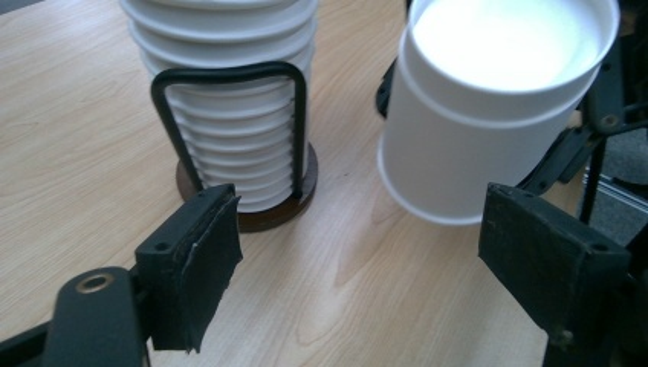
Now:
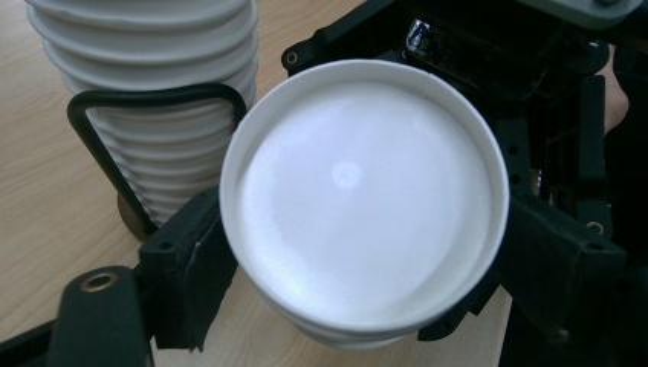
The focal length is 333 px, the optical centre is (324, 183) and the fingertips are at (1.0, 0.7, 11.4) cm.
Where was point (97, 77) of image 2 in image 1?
[178, 56]
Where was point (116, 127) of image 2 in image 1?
[189, 105]
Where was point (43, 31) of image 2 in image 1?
[133, 14]
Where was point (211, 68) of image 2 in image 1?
[278, 47]
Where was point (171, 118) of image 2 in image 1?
[239, 95]
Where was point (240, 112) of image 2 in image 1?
[300, 90]
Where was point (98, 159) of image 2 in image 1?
[170, 136]
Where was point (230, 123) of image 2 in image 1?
[288, 101]
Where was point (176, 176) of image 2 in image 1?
[236, 152]
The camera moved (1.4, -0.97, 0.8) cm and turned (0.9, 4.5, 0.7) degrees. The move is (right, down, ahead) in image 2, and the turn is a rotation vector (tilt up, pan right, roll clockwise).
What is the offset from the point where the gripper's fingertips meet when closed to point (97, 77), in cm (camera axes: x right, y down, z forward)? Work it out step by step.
Match in image 1: (178, 56)
Lens distortion: small
Without the rotation = (178, 56) rotated by (-0.9, -4.5, -0.7) degrees = (145, 59)
Shift in x = 145 - 97 = 48 px
Pixels from centre = 145 - 324 = -179 px
Depth = (focal length * move right - pixels from centre * move ahead) / shift = (333 * 1.4 - (-179) * 0.8) / 48 = (466.2 - (-143.2)) / 48 = 609.4 / 48 = 12.7 cm
Right of the camera: about -8.8 cm
Down from the camera: about -4.1 cm
Offset = (right, down, depth) - fingertips = (-8.8, -4.1, 12.7) - (1.0, 0.7, 11.4) = (-9.8, -4.8, 1.3) cm
Would closing now pinch that exact spot? no
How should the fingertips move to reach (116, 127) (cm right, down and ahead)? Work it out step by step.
Match in image 1: (189, 105)
Lens distortion: small
Without the rotation = (189, 105) rotated by (-0.9, -4.5, -0.7) degrees = (157, 110)
Shift in x = 157 - 116 = 41 px
Pixels from centre = 157 - 324 = -167 px
Depth = (focal length * move right - pixels from centre * move ahead) / shift = (333 * 1.4 - (-167) * 0.8) / 41 = (466.2 - (-133.6)) / 41 = 599.8 / 41 = 14.6 cm
Right of the camera = (x - centre x) * depth / focal length = (116 - 324) * 14.6 / 333 = -9.1 cm
Down from the camera = (y - centre y) * depth / focal length = (127 - 183) * 14.6 / 333 = -2.5 cm
Offset = (right, down, depth) - fingertips = (-9.1, -2.5, 14.6) - (1.0, 0.7, 11.4) = (-10.1, -3.2, 3.2) cm
Would closing now pinch that exact spot? no
